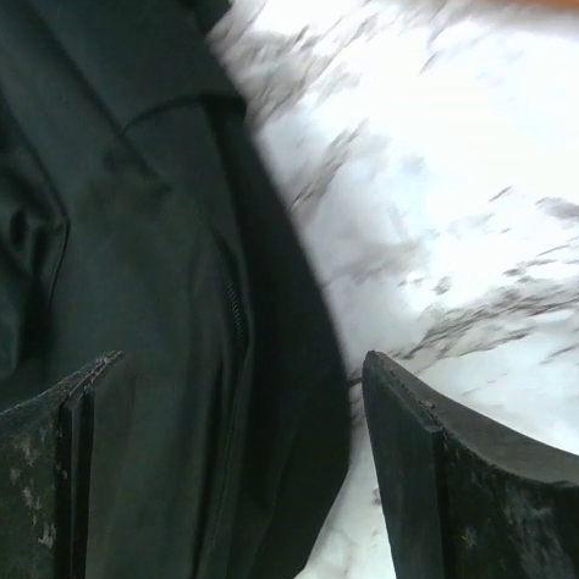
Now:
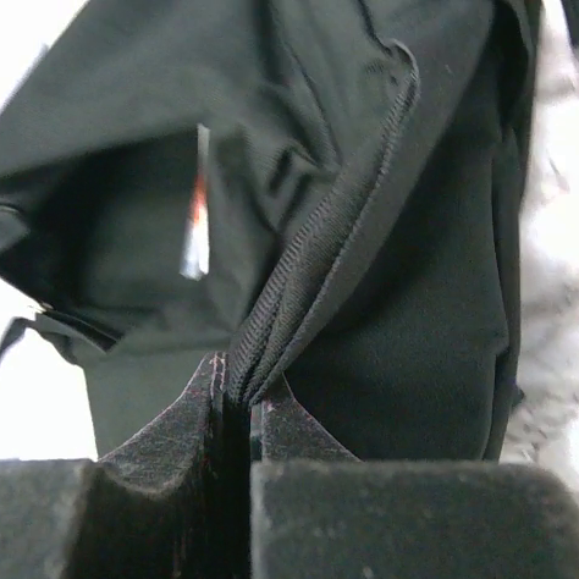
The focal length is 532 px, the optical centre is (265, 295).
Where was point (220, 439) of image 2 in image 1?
on the gripper
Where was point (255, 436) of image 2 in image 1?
on the gripper
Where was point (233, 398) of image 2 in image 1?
on the gripper
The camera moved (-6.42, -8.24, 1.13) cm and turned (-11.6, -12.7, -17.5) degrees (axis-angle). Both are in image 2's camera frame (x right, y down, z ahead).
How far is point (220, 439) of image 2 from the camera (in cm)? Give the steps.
Same point in image 1: it moves with the camera, so can't triangulate
Depth by eye: about 8.4 cm
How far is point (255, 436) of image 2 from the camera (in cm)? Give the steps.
Same point in image 1: it moves with the camera, so can't triangulate
Depth by eye: about 8.6 cm
